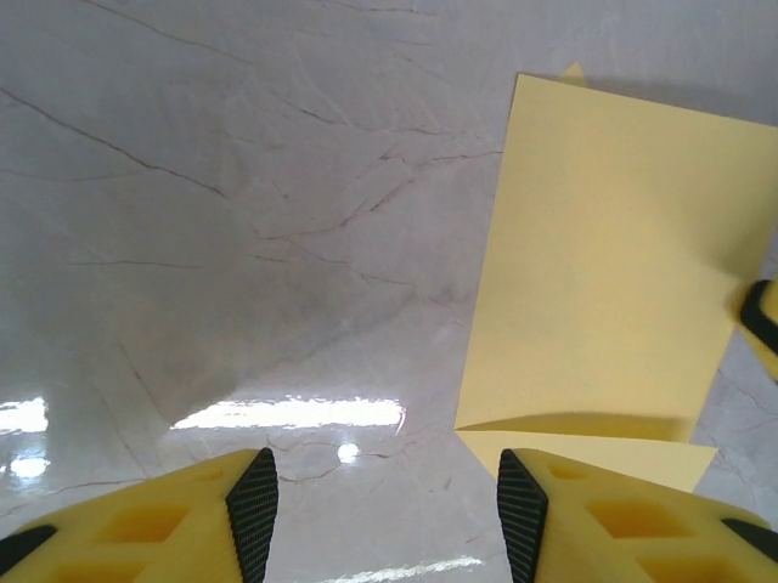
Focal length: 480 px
Operator: how do i move the hand so it points straight at the yellow creased paper sheet located at <636, 207>, left/right and up/down
1) right by 83 millimeters, up by 30 millimeters
2) left by 83 millimeters, down by 30 millimeters
3) right by 83 millimeters, down by 30 millimeters
4) left by 83 millimeters, up by 30 millimeters
Robot: 1)
Operator: Approach-axis distance from fingertips to the yellow creased paper sheet located at <636, 207>, please.
1) 127 millimeters
2) 84 millimeters
3) 55 millimeters
Robot: 2)
